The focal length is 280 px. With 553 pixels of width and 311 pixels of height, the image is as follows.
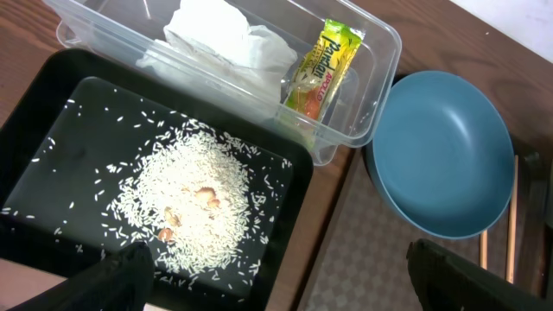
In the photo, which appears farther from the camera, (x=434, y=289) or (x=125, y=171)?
(x=125, y=171)

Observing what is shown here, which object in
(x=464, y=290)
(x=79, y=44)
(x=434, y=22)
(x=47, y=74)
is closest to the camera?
(x=464, y=290)

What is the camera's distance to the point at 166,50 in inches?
8.57

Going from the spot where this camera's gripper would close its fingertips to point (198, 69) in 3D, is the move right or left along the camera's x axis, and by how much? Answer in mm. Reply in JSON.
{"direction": "left", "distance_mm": 65}

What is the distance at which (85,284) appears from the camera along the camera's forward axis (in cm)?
6.5

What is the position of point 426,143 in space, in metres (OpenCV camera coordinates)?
(0.201, -0.017, 0.379)

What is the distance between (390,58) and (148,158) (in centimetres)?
26.7

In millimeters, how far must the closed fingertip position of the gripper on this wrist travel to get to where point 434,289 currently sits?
49

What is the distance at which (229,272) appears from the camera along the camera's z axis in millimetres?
294

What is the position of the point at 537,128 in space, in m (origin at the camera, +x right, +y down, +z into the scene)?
(0.408, -0.044, 0.438)

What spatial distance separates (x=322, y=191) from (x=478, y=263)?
23.7cm

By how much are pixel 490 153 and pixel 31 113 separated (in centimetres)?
52.3

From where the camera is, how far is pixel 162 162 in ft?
0.97

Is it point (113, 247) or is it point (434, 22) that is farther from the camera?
point (434, 22)

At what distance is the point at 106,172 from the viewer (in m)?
0.28

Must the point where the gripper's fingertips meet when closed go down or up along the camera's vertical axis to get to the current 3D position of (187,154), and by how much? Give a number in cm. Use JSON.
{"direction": "up", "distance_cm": 3.6}

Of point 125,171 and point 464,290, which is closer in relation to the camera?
point 464,290

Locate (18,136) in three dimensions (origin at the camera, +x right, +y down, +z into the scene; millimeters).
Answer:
(-238, -18, 255)

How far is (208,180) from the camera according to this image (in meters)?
0.30

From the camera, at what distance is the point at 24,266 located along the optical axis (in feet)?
0.83

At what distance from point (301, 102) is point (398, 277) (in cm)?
24.2

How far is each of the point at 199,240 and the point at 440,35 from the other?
446 millimetres

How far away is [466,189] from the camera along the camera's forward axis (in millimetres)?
371

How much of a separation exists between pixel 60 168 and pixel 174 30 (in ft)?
0.59

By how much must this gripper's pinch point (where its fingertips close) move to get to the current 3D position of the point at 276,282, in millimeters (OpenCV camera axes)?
(-1, 105, 211)

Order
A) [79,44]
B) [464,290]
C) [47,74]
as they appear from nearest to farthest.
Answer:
[464,290] → [47,74] → [79,44]

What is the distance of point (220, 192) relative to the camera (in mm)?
305
